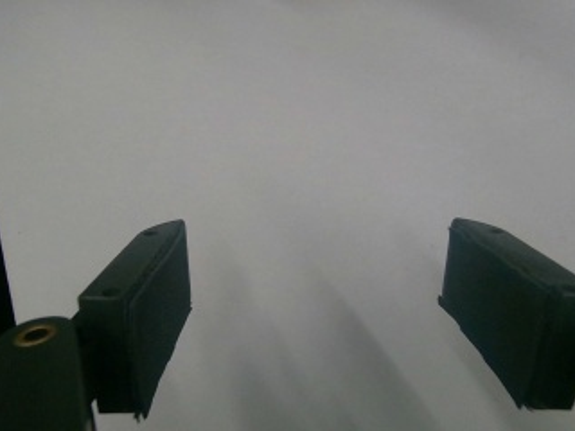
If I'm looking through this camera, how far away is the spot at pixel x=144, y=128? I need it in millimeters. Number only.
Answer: 182
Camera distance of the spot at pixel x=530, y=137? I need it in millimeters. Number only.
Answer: 179
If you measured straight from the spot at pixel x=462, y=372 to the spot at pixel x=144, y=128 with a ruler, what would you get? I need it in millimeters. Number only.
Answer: 163
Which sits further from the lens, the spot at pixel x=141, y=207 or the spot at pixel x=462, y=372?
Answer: spot at pixel x=141, y=207
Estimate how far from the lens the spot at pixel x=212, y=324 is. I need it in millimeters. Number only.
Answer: 130
